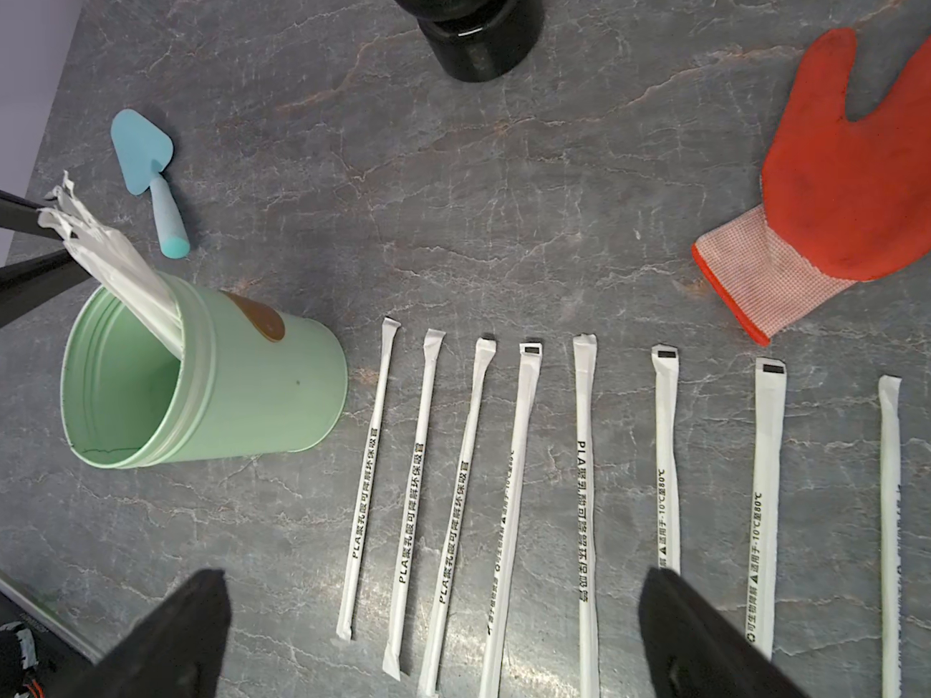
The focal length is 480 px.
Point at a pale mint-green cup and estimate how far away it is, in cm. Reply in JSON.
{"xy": [251, 394], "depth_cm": 29.6}
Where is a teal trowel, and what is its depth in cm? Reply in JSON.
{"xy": [141, 144], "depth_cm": 53.0}
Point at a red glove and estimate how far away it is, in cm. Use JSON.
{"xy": [871, 188], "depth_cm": 26.4}
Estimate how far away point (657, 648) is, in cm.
8.9
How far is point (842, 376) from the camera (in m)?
0.266
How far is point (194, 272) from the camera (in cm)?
48.2
